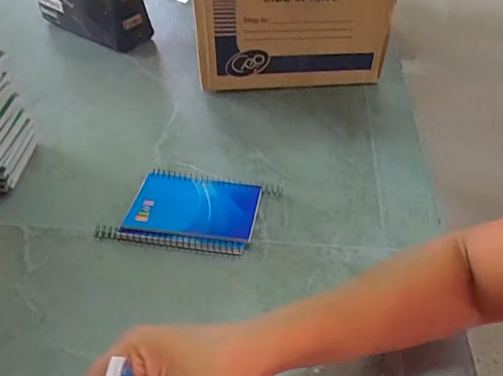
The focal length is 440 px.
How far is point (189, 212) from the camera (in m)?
0.47
